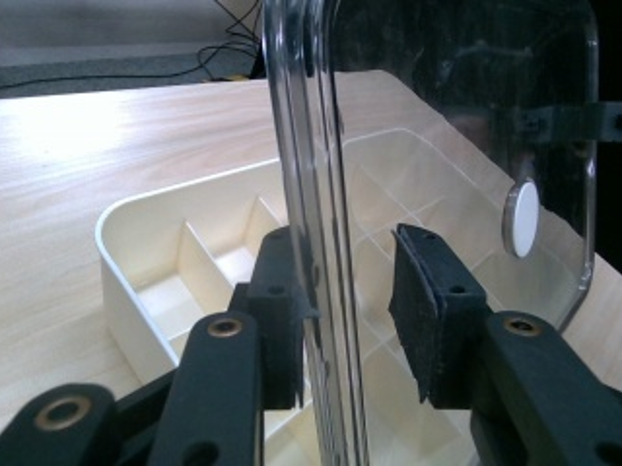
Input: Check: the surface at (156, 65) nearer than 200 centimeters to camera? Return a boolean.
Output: True
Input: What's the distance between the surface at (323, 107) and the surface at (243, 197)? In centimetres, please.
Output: 20.7
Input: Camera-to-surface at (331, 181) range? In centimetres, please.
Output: 8.2
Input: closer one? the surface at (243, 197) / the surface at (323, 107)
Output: surface at (323, 107)
